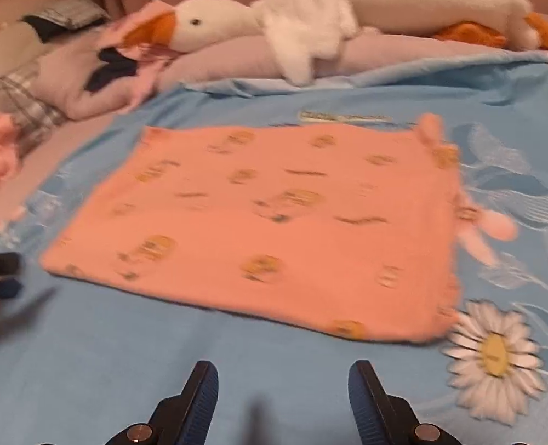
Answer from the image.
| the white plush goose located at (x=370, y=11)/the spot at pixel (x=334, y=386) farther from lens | The white plush goose located at (x=370, y=11) |
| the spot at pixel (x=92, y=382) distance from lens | 7 inches |
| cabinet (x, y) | No cabinet visible |
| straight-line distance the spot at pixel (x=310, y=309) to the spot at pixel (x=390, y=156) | 6 inches |
